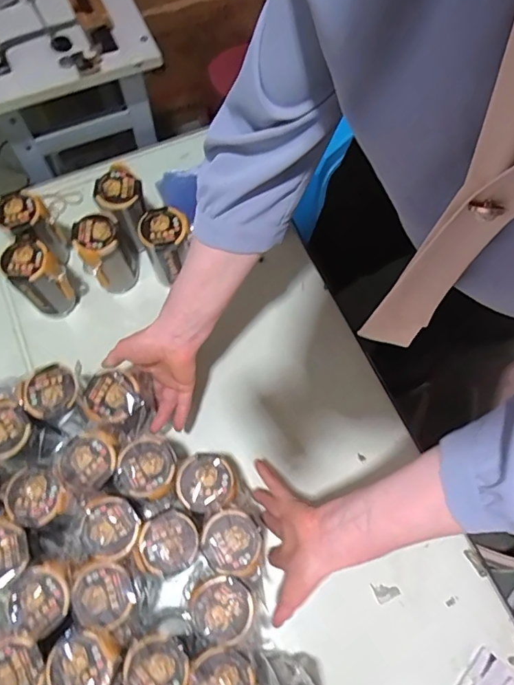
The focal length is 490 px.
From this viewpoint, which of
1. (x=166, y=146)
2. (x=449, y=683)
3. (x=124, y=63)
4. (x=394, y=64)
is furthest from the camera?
(x=166, y=146)

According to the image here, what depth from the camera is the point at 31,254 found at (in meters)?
0.671

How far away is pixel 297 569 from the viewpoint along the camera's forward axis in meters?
0.510

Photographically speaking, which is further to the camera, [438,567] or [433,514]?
[438,567]

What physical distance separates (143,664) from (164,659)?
0.022m

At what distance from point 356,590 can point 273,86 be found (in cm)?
60.7

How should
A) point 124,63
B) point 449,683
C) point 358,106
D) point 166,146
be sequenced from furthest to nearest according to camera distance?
point 166,146
point 124,63
point 449,683
point 358,106

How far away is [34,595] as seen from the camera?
1.720ft

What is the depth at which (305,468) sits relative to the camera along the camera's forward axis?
0.706m

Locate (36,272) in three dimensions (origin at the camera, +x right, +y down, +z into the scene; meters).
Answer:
(-0.299, -0.095, 0.662)

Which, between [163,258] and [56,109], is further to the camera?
[56,109]

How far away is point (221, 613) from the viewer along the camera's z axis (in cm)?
52.6

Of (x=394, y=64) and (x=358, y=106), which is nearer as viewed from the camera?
(x=394, y=64)

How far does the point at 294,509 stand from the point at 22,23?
2.685 feet

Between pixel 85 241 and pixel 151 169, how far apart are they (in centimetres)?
25.9

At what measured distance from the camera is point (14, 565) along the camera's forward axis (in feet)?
1.766

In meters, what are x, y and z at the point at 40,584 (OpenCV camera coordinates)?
(-0.233, 0.261, 0.530)

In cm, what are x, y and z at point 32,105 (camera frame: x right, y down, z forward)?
(-35.0, -36.9, 75.8)

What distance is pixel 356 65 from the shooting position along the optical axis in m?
0.304

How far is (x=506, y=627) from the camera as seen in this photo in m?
0.639

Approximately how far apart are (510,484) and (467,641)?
38.1cm

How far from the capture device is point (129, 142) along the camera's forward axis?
932 millimetres

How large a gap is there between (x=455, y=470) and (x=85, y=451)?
0.405m
